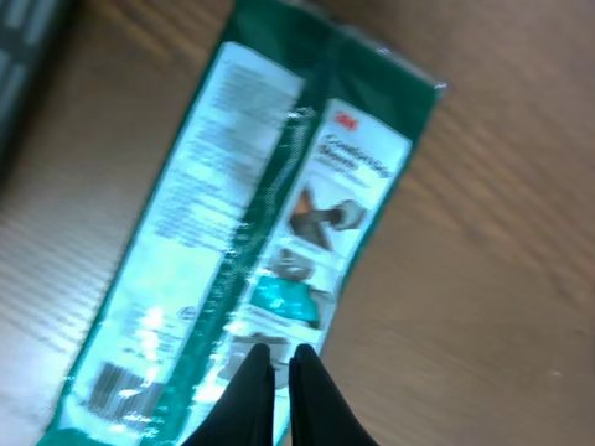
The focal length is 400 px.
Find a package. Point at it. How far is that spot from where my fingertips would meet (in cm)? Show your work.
Where the fingertips would meet: pixel (274, 365), depth ≈ 9.5 cm
Package: pixel (312, 104), depth ≈ 23.6 cm
Forward = object depth - fingertip depth = 23.6 - 9.5 = 14.1 cm
Right of the fingertips ≈ 2.1 cm
Down from the fingertips ≈ -10.3 cm
Straight-line distance = √(forward² + right² + down²) = √(14.1² + 2.1² + (-10.3)²) = 17.6 cm
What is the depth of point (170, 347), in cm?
23.1
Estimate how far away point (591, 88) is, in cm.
28.8
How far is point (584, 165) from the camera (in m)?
0.292
